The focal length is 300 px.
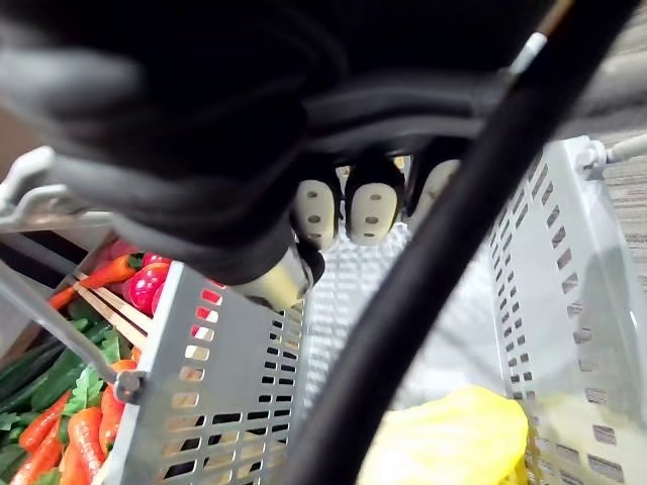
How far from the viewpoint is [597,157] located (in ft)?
0.526

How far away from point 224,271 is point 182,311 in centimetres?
16.0

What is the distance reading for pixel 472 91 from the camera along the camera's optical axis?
2.53 inches

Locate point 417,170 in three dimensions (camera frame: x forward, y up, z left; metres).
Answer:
(0.090, 0.025, -0.030)

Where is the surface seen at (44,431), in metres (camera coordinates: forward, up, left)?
(0.566, -0.337, 0.512)

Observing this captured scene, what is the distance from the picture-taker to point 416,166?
9.1 cm

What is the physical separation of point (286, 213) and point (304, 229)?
0.095 ft

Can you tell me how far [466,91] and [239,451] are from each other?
29.4 centimetres

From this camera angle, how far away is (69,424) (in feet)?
1.693

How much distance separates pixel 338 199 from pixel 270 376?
0.886 ft

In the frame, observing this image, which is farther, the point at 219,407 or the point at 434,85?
the point at 219,407

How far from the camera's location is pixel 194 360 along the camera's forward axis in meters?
0.224

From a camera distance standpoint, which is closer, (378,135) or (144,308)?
(378,135)

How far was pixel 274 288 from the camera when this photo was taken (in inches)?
3.92

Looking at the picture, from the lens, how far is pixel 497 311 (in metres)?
0.316

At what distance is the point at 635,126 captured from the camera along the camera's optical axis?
0.210ft
